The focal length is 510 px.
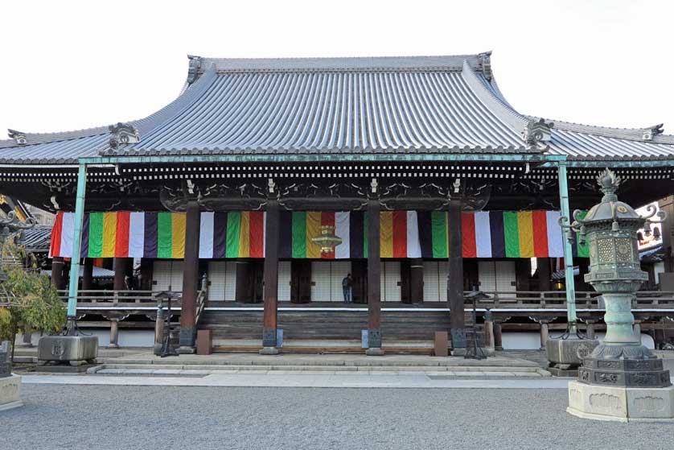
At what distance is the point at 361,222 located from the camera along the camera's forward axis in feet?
55.3

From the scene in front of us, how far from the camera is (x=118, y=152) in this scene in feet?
43.3

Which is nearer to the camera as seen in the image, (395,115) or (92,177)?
(92,177)

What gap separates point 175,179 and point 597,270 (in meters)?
11.3

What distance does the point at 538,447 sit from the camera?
17.5 feet

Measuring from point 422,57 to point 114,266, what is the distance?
1617 centimetres

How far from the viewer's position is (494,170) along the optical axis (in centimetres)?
1365

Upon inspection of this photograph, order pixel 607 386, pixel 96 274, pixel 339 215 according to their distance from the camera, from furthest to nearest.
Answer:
pixel 96 274
pixel 339 215
pixel 607 386

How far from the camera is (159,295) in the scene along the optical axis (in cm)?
1426

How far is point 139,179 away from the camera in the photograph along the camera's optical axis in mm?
14406

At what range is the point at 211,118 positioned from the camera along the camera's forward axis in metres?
18.7

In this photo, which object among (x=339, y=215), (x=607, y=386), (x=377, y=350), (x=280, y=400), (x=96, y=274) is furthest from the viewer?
(x=96, y=274)

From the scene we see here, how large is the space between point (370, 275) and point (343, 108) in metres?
7.79

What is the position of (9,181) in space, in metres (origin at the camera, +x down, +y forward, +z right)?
(-1.26, 14.92, -9.51)

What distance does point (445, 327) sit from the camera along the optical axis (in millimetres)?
14711

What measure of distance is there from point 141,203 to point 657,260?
1907 cm

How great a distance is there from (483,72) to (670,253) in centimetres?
1068

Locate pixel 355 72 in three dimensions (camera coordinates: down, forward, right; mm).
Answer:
(-7000, 23672, 833)

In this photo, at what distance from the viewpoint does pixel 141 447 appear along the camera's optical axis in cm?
531

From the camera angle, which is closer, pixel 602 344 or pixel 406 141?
pixel 602 344

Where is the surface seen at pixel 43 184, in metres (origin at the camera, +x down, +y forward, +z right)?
(-1.24, 15.84, -9.04)

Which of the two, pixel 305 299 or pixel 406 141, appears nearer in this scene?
pixel 406 141

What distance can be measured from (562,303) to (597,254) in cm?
1037
